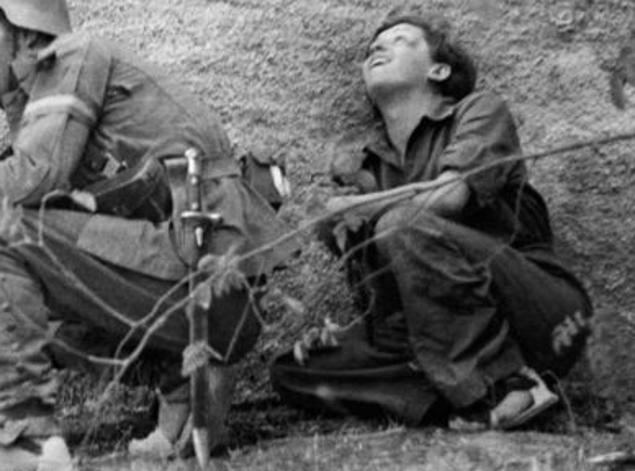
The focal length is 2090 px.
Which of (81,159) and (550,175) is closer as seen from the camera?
(81,159)

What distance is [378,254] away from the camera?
7056 mm

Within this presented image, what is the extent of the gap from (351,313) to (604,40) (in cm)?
143

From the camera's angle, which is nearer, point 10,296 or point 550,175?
point 10,296

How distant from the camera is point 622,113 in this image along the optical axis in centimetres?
780

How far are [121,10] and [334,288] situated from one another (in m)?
1.34

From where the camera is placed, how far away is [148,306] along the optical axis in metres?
6.54

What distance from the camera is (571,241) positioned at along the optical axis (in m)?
7.75

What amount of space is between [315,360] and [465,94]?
3.56ft

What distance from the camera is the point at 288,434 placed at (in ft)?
23.4

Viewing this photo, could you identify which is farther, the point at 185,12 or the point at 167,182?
the point at 185,12

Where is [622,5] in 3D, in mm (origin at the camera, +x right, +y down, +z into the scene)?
(1157, -872, 7966)

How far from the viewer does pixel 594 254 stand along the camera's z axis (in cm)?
773

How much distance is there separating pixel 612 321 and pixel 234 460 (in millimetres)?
1764

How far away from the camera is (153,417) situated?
23.2ft

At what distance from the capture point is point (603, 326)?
7624mm

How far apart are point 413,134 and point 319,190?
55 cm

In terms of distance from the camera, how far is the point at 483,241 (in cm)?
695

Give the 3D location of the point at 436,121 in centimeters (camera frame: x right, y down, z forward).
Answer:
(41, -39, 726)

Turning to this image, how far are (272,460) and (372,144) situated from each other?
1.34 m

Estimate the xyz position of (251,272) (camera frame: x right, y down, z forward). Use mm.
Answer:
(-211, 117, 6662)
